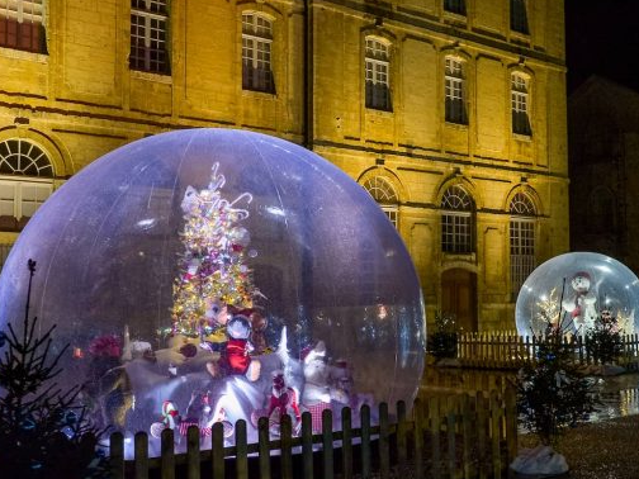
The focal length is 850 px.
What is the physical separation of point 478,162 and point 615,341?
11.3 m

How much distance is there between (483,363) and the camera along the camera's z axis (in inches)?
810

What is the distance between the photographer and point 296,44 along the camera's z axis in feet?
82.0

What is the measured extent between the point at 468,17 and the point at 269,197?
22.7m

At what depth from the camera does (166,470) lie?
6.27 meters

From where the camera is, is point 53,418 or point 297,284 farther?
point 297,284

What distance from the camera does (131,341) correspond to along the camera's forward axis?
8028 mm

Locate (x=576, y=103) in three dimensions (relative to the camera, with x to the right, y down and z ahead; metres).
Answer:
(12.16, -6.46, 39.33)

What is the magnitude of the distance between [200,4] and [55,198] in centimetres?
1501

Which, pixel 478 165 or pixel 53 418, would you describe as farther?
pixel 478 165

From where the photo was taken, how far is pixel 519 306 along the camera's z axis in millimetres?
22738

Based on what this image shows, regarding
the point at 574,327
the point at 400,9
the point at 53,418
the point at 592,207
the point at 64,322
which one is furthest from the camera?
the point at 592,207

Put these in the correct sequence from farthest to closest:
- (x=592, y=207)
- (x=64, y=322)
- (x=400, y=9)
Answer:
(x=592, y=207)
(x=400, y=9)
(x=64, y=322)

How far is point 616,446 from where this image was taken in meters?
10.1

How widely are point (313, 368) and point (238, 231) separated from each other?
1531 mm

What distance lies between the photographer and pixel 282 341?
8.23 m

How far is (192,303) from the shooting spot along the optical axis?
8.15 meters

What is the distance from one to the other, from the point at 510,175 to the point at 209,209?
2299cm

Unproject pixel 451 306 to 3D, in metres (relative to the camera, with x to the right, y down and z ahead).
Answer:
(4.43, 2.22, 27.97)

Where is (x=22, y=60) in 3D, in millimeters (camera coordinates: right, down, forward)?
(-6769, -4108, 20196)

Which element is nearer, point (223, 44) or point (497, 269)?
point (223, 44)

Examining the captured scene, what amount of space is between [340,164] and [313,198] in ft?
53.4

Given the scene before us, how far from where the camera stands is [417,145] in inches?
1081
